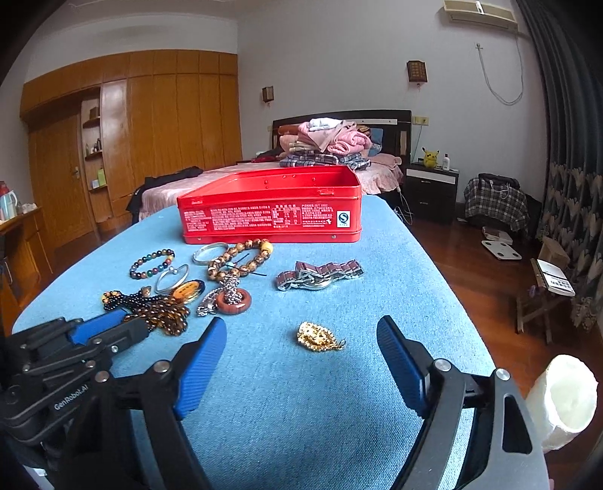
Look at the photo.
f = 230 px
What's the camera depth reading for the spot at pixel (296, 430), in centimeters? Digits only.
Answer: 9
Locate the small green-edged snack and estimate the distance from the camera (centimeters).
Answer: Not in the image
